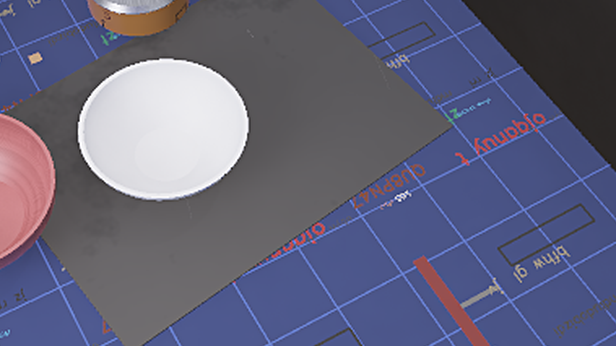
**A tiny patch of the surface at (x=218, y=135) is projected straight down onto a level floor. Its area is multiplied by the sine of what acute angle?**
48 deg

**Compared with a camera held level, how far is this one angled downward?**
57 deg

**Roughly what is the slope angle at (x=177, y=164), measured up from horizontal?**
0 deg

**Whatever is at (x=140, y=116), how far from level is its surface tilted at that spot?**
39 deg

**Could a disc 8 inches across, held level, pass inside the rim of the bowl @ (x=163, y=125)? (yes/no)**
No

